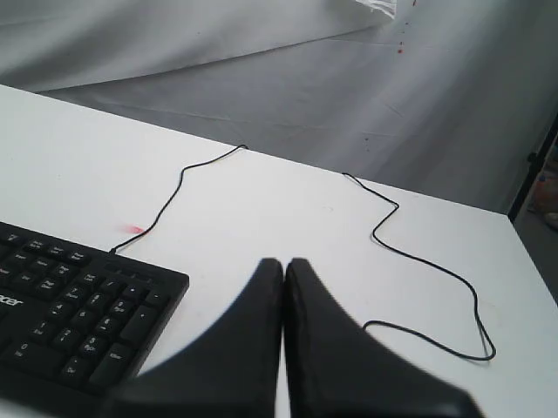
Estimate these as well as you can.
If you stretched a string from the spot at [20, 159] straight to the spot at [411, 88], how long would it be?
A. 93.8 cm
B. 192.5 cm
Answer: A
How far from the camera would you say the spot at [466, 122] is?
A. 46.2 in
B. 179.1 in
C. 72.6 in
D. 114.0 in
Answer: A
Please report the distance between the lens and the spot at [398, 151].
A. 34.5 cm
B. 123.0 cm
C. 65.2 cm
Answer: B
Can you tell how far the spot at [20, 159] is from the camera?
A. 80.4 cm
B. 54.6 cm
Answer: B
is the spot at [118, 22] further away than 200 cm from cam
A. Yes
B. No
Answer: B
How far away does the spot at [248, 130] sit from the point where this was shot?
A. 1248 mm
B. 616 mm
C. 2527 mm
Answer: A
